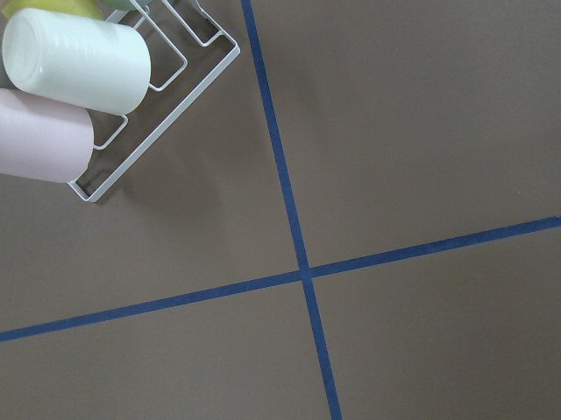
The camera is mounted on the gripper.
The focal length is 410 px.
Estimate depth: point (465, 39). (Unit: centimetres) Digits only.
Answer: 38.5
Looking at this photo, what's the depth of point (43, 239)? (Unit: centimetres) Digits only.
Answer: 43.6
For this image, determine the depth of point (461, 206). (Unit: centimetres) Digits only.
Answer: 37.4
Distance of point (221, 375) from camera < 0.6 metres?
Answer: yes
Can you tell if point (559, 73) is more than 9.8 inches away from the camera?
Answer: yes
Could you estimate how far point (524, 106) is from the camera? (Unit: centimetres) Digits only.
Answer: 37.2
